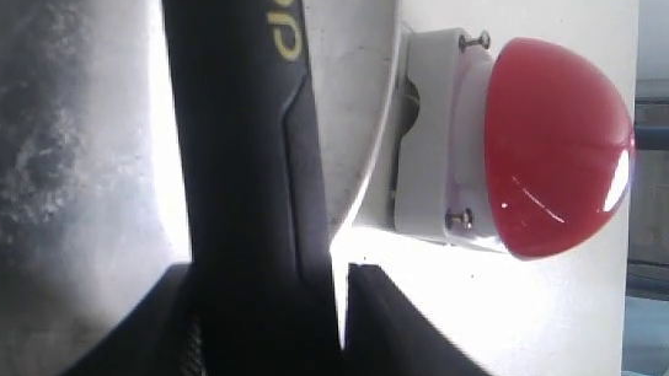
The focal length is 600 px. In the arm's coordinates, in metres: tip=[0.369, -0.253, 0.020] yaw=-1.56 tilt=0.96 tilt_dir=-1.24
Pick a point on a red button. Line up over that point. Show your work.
Red button: at (558, 121)
Spot straight below the gripper: (153, 273)
Error right in the image ≈ 0.143 m
Error up in the image ≈ 0.031 m
Image right, in the arm's axes = (cos(yaw), sin(yaw)) = (cos(-1.56), sin(-1.56)) = (0.011, -1.000)
Image up, in the arm's axes = (-sin(yaw), cos(yaw)) = (1.000, 0.011)
Move = error right × image right + error up × image up = 0.143 × (0.011, -1.000) + 0.031 × (1.000, 0.011) = (0.033, -0.143) m
Target = tip + move = (0.369, -0.253) + (0.033, -0.143) = (0.402, -0.396) m
Length of the move = √(0.033² + (-0.143)²) = 0.147 m
Lined up before moving (within 0.02 m)? 0.147 ≥ 0.02, so no
